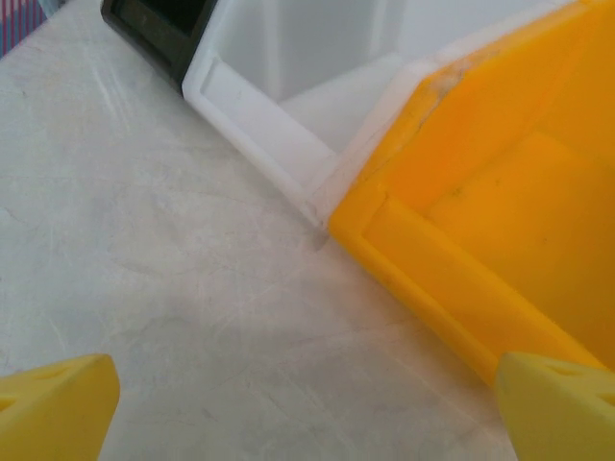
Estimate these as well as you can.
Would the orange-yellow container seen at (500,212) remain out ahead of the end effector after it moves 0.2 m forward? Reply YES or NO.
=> NO
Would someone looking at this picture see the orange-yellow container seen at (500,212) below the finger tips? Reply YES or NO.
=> NO
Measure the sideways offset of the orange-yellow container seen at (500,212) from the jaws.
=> right 0.102 m
